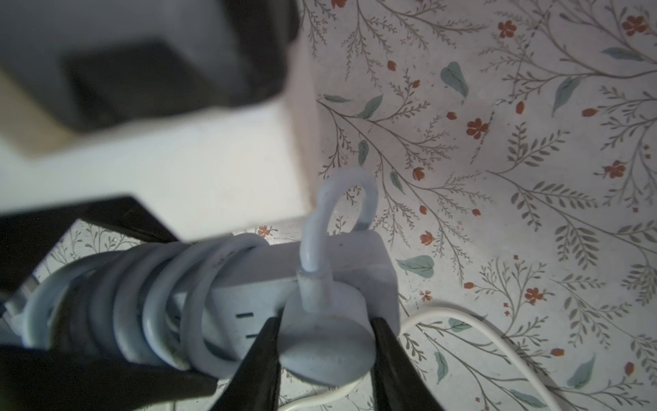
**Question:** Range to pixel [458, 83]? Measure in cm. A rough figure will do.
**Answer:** approx. 21 cm

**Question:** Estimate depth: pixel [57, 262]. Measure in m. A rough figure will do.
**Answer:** approx. 0.29 m

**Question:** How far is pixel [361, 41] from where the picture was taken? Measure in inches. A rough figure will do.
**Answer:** approx. 9 in

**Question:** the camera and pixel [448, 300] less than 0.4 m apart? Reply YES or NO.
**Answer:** YES

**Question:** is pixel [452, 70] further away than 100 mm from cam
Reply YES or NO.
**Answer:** YES

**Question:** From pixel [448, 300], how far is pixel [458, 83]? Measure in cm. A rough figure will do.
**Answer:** approx. 18 cm

